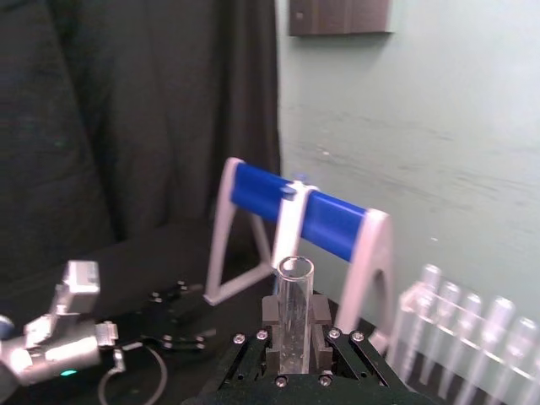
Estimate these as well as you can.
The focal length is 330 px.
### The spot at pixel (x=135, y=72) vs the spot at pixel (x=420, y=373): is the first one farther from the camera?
yes

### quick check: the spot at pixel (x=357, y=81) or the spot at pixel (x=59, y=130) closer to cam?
spot at pixel (x=59, y=130)

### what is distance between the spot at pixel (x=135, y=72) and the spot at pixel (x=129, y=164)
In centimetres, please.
21.3

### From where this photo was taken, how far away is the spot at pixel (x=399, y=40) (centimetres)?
68.1

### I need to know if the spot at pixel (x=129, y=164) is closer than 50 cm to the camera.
no

